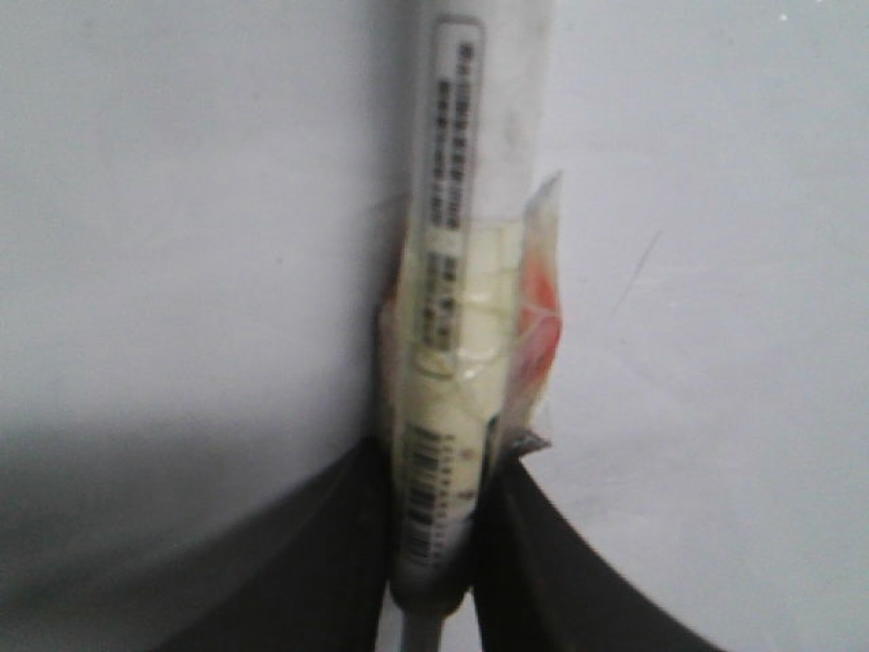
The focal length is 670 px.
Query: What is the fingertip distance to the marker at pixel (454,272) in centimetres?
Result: 5
